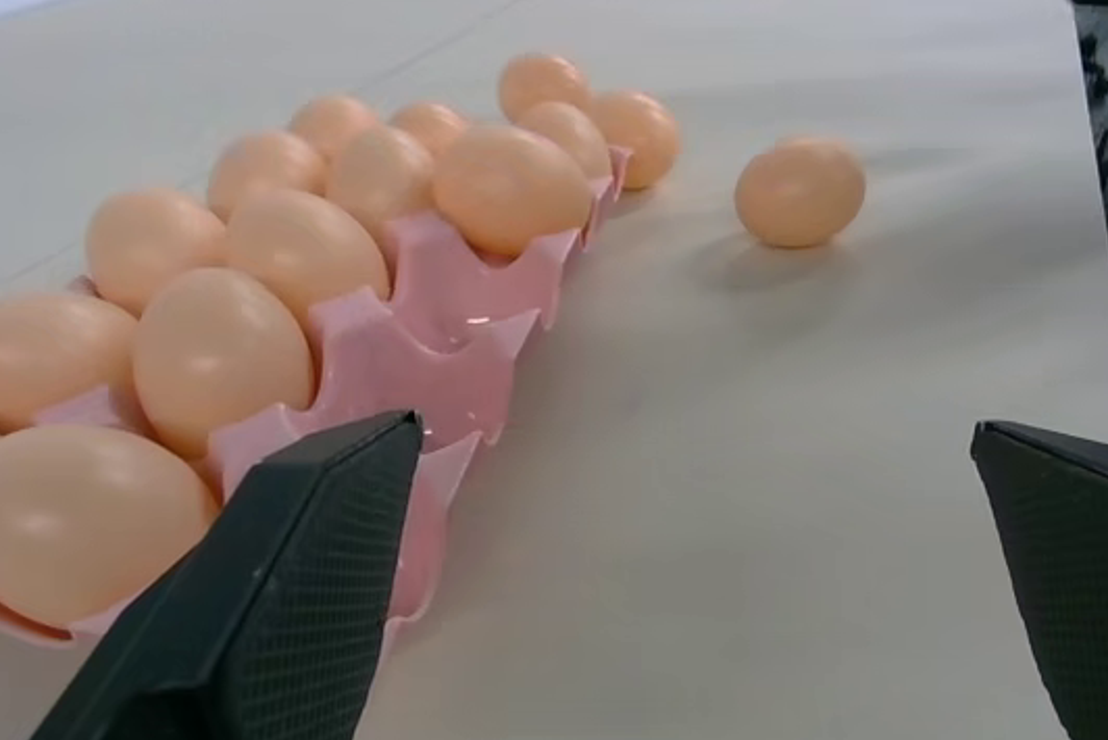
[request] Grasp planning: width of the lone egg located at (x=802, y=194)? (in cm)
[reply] 4.2 centimetres
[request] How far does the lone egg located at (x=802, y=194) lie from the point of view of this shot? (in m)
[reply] 0.259 metres
